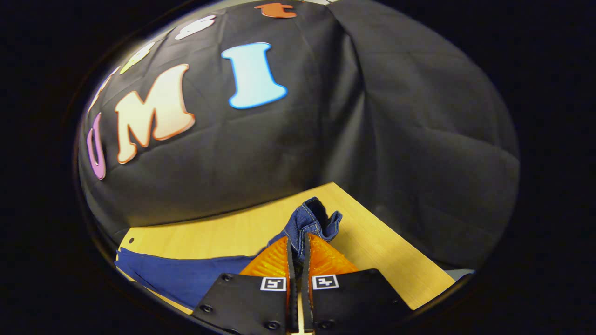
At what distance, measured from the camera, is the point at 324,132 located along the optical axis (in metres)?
0.456

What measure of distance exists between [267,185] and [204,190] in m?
0.186

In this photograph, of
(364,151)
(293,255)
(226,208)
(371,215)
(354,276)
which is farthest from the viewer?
(364,151)

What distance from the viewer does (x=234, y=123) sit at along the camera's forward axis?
0.322m

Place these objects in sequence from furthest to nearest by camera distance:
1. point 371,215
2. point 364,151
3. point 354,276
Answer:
1. point 364,151
2. point 371,215
3. point 354,276

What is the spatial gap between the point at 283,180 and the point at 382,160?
1.345 ft

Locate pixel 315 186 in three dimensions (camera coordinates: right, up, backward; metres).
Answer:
(0.059, -0.060, -0.514)

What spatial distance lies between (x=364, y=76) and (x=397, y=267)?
67.8 centimetres

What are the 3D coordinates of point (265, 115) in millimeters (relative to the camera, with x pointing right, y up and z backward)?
(-84, 158, -348)

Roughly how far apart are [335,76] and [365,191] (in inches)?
21.61

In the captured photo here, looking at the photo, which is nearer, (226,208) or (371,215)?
(371,215)

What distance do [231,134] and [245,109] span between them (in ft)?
0.259

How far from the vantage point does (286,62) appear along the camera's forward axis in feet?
1.030

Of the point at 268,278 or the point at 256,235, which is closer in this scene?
the point at 268,278

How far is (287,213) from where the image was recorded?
16.16 inches

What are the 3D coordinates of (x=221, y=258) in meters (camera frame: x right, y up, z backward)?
(-0.186, -0.241, -0.268)

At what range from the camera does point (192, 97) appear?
265mm

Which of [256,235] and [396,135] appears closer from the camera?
[256,235]

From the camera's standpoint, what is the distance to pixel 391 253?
0.682 ft

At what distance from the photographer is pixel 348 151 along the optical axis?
0.522m

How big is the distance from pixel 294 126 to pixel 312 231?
1.092ft

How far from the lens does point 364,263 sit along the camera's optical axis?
211 millimetres

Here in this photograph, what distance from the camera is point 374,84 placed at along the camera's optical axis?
428 mm
